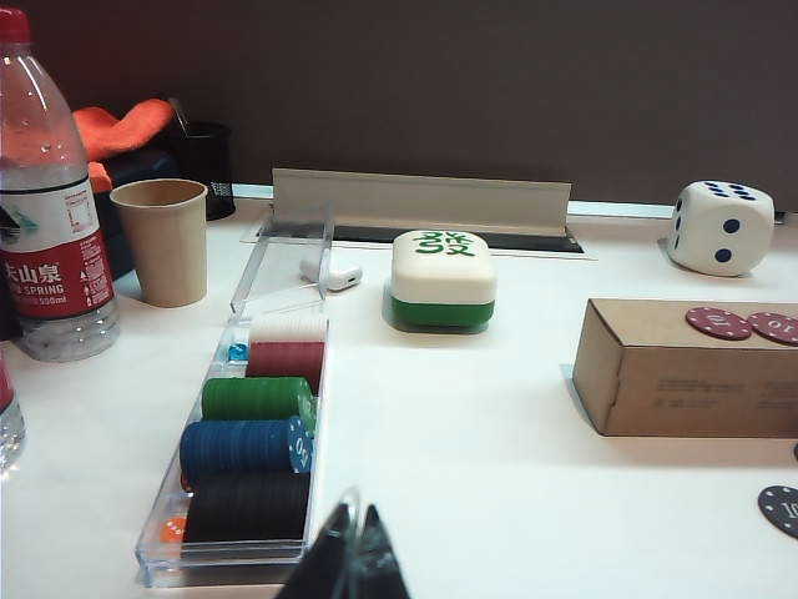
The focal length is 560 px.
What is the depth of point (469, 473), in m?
0.33
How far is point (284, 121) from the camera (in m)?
0.70
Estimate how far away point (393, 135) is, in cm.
70.9
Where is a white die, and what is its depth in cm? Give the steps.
Position in the image: (721, 221)
Endpoints: (713, 273), (729, 184)
Span in the image = √((729 - 713)² + (273 - 184)²) = 90 px
True span ≈ 9.8 cm
Depth = focal length · true span / span in the image = 560 · 9.8 / 90 = 61.0 cm
